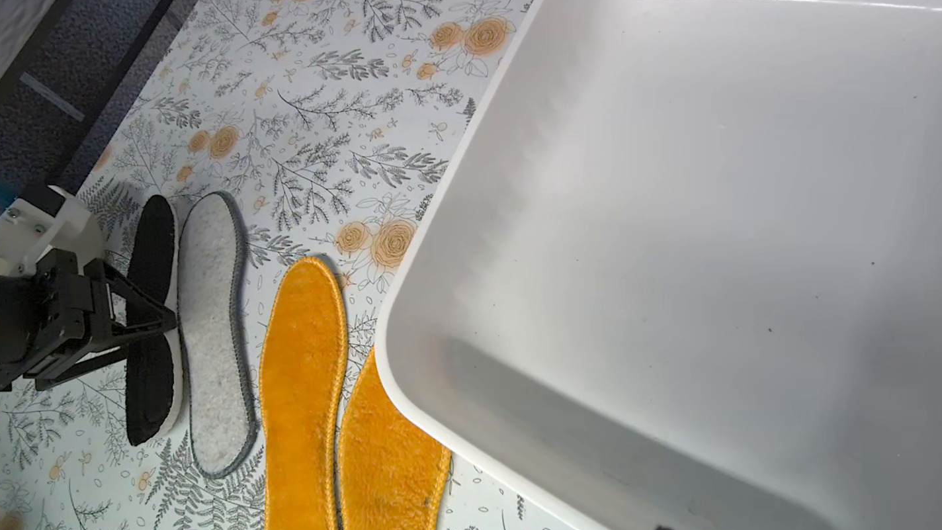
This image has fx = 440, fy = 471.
the light grey insole located at (214,253) tip-to-tip length	10 inches
the light grey insole located at (214,253) or the orange insole located at (306,339) in front	the orange insole
